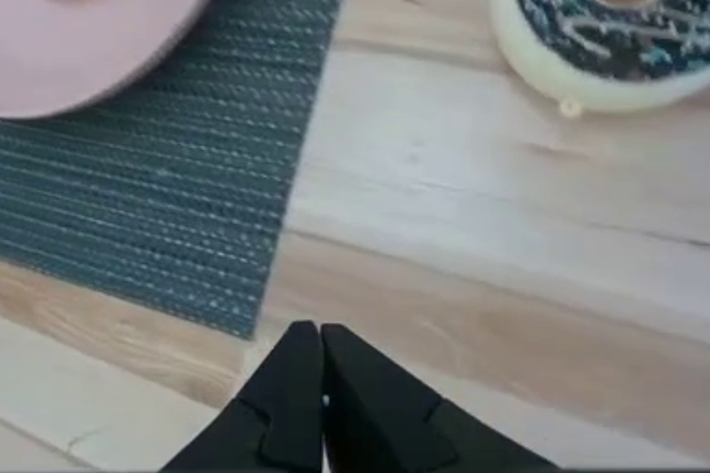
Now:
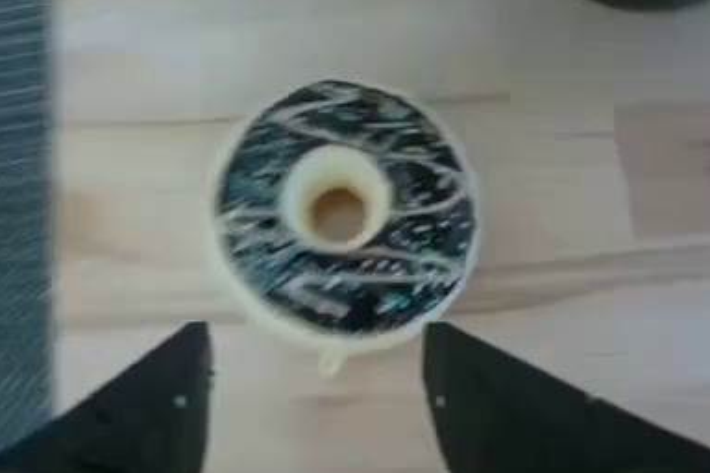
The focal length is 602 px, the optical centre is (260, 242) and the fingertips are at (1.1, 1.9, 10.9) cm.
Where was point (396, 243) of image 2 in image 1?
[679, 3]
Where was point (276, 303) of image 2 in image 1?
[543, 38]
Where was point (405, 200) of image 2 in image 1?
out of view
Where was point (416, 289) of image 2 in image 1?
[684, 46]
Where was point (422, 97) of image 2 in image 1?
out of view
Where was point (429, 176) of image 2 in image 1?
out of view
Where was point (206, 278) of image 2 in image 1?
[474, 26]
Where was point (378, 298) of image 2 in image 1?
[642, 47]
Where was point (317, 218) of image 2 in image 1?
out of view
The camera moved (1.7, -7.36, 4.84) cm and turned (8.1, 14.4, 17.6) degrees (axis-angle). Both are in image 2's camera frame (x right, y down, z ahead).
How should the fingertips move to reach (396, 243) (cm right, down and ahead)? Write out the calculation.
In image 1: (679, 3)
Lens distortion: small
With the camera's turn undone = (679, 3) rotated by (-8.1, -14.4, -17.6) degrees = (410, 41)
Shift in y = 41 - 243 = -202 px
Pixels from centre = 41 - 242 = -201 px
Depth = (focal length × move down - pixels from centre × move ahead) / shift = (602 × (-7.36) - (-201) × 4.84) / (-202) = (-4430.72 - (-972.84)) / (-202) = -3457.88 / (-202) = 17.1 cm
Right of the camera = (x - centre x) × depth / focal length = (396 - 260) × 17.1 / 602 = 3.9 cm
Down from the camera = (y - centre y) × depth / focal length = (243 - 242) × 17.1 / 602 = 0.0 cm
From the fingertips = (right, down, depth) - fingertips = (3.9, 0.0, 17.1) - (1.1, 1.9, 10.9) = (2.8, -1.9, 6.2) cm
If I closed now, would that point be between the fingertips? no
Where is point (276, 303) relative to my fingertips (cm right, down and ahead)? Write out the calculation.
In image 1: (543, 38)
Lens distortion: small
With the camera's turn undone = (543, 38) rotated by (-8.1, -14.4, -17.6) degrees = (316, 93)
Shift in y = 93 - 303 = -210 px
Pixels from centre = 93 - 242 = -149 px
Depth = (focal length × move down - pixels from centre × move ahead) / shift = (602 × (-7.36) - (-149) × 4.84) / (-210) = (-4430.72 - (-721.16)) / (-210) = -3709.56 / (-210) = 17.7 cm
Right of the camera = (x - centre x) × depth / focal length = (276 - 260) × 17.7 / 602 = 0.5 cm
Down from the camera = (y - centre y) × depth / focal length = (303 - 242) × 17.7 / 602 = 1.8 cm
From the fingertips = (right, down, depth) - fingertips = (0.5, 1.8, 17.7) - (1.1, 1.9, 10.9) = (-0.6, -0.1, 6.8) cm
If I closed now, would that point be between the fingertips? no
